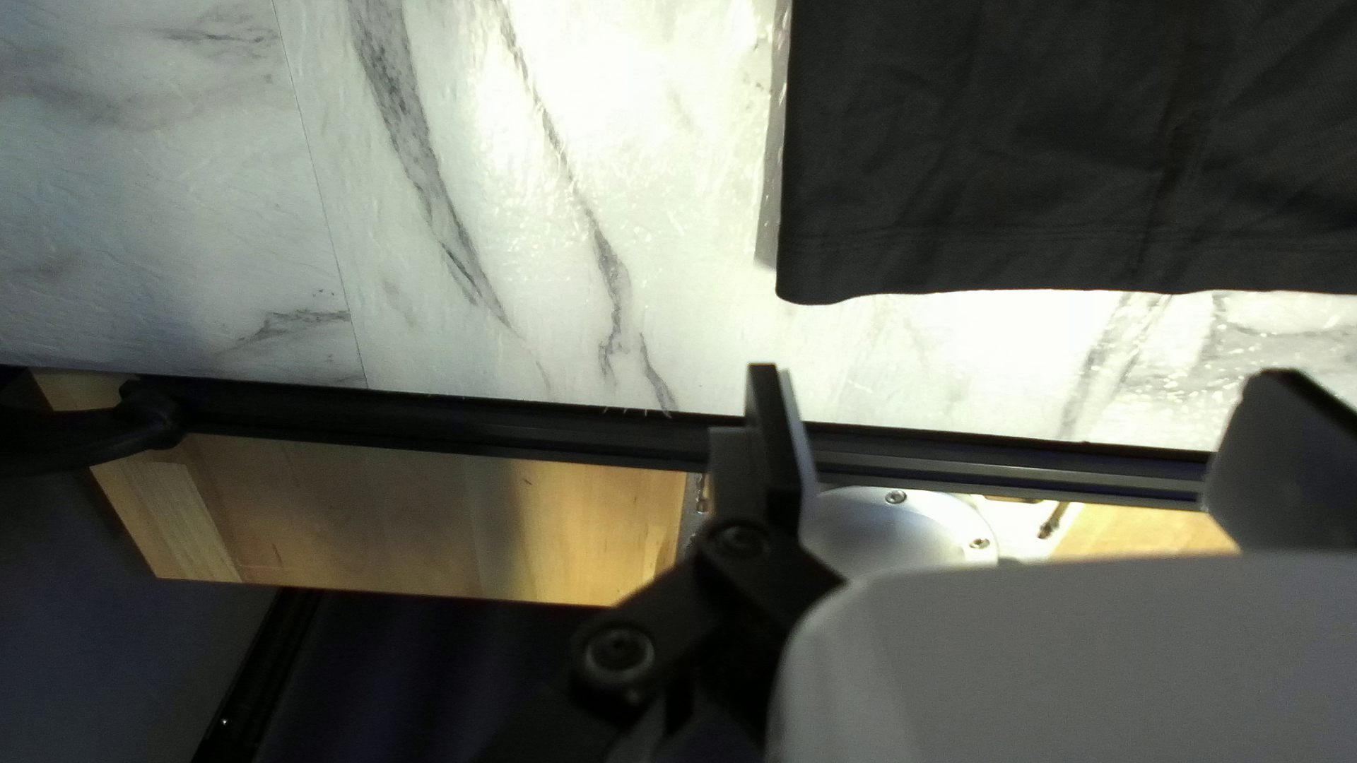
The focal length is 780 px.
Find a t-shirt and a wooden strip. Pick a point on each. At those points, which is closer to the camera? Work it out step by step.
T-shirt: pixel (1045, 155), depth ≈ 24.3 cm
Wooden strip: pixel (425, 524), depth ≈ 39.4 cm
Compare the depths: 24.3 < 39.4
Closer to the camera: t-shirt
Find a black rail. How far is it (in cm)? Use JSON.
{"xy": [466, 428], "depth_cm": 32.2}
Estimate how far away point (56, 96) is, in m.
0.242
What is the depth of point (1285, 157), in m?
0.241
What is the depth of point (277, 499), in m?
0.383
